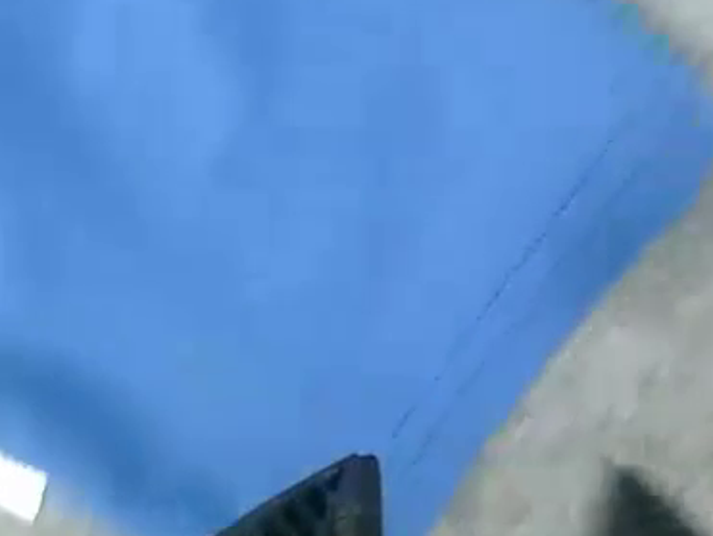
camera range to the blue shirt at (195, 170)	0.19 m
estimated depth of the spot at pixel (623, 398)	0.21 m
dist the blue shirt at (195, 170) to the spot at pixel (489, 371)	0.08 m
